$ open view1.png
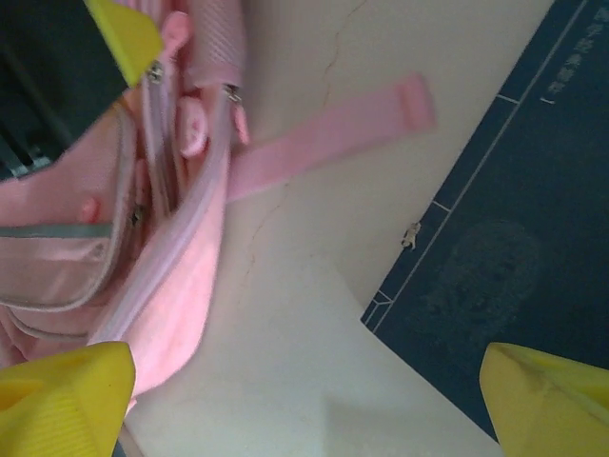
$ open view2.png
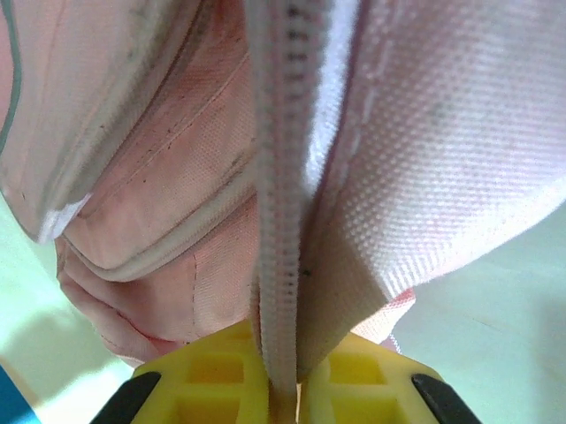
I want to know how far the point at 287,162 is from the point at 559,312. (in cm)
My estimate is 12 centimetres.

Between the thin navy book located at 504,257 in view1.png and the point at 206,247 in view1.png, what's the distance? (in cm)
I'd say 15 centimetres.

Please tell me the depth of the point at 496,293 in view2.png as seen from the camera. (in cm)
Depth: 13 centimetres.

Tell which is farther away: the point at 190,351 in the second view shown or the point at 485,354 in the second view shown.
That's the point at 485,354 in the second view shown.

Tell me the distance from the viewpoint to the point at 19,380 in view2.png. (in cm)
Roughly 52 centimetres from the viewpoint.

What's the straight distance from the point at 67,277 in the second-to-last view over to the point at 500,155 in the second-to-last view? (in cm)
About 28 centimetres.

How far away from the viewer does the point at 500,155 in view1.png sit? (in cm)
15 centimetres, roughly.

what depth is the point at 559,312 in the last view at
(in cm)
Depth: 12 centimetres.

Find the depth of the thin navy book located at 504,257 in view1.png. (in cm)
The thin navy book located at 504,257 in view1.png sits about 15 centimetres away.

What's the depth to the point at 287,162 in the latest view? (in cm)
About 5 centimetres from the camera.

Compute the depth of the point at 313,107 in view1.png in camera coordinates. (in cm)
Somewhere near 21 centimetres.

